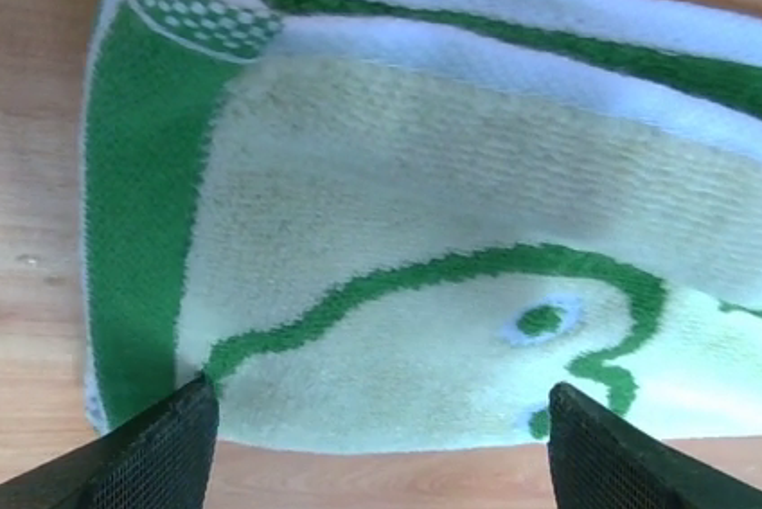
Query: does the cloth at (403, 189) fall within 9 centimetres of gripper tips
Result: yes
